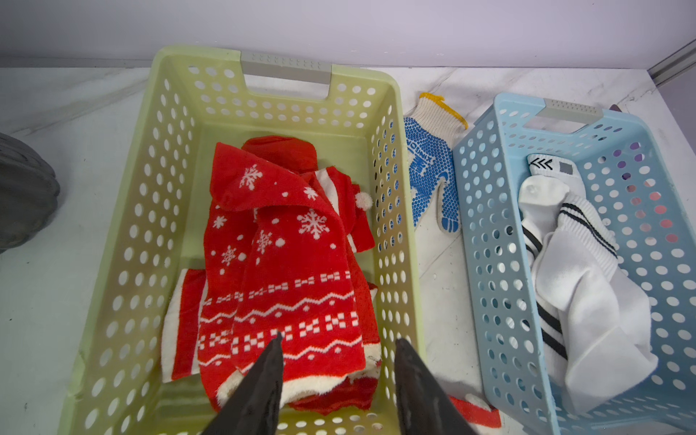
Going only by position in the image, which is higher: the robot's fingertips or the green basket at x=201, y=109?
the green basket at x=201, y=109
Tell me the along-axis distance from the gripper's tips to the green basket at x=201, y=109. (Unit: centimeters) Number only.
21.1
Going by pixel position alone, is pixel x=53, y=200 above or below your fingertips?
above
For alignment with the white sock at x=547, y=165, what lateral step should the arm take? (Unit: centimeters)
right 27.2
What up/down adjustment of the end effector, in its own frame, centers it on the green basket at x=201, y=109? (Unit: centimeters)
up 6.4
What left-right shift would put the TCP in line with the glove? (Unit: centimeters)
right 12.3
